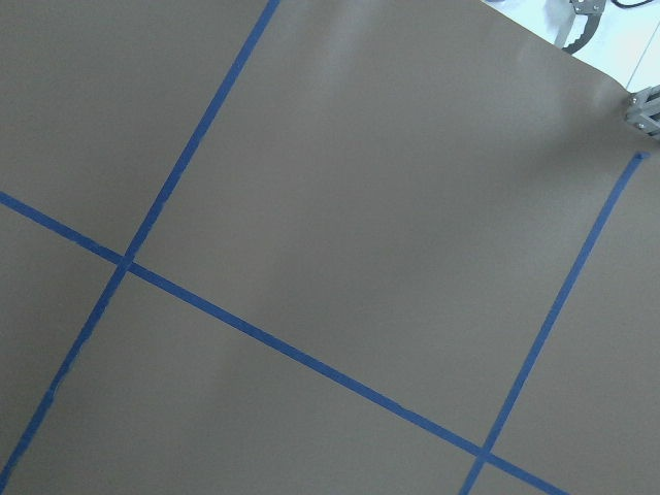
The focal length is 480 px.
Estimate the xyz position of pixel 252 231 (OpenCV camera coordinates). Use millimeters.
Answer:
(-77, -19, 472)

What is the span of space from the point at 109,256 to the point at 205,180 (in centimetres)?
11.6

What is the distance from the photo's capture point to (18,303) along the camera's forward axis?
0.45 metres

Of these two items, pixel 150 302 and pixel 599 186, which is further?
pixel 599 186

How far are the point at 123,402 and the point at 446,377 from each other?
12.43 inches

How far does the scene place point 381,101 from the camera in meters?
0.49

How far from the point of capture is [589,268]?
50.1 cm

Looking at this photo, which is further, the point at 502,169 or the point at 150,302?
the point at 502,169

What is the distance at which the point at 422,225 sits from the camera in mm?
487

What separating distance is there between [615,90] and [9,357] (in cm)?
66.4

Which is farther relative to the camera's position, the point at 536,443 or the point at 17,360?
the point at 536,443

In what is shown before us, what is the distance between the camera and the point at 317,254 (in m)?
0.48

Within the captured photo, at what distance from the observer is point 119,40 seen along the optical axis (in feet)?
1.52

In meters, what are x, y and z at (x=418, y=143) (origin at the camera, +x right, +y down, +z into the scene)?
(0.089, -0.109, 0.489)

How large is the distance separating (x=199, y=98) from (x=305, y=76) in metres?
0.11

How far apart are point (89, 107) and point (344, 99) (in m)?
0.25

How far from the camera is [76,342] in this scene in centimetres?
45.4

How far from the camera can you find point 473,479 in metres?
0.48

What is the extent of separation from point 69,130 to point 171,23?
0.472ft

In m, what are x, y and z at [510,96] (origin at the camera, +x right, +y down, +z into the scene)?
(0.187, -0.160, 0.498)

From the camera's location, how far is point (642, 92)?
0.47 metres
